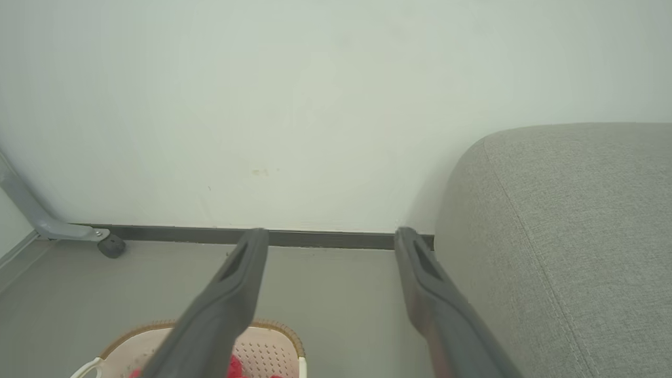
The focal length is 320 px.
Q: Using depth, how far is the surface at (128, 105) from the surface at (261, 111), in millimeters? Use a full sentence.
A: Taking depth into account, the surface at (128, 105) and the surface at (261, 111) are 274 mm apart.
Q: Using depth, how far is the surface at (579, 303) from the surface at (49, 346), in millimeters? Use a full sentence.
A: Taking depth into account, the surface at (579, 303) and the surface at (49, 346) are 905 mm apart.
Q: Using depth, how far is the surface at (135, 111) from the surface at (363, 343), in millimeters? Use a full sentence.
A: Taking depth into account, the surface at (135, 111) and the surface at (363, 343) are 632 mm apart.
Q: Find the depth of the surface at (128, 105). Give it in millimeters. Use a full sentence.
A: The range from the camera to the surface at (128, 105) is 655 mm.
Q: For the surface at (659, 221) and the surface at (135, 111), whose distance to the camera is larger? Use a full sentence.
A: Of the surface at (659, 221) and the surface at (135, 111), the one farther from the camera is the surface at (135, 111).
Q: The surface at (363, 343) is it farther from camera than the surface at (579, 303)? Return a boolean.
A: True
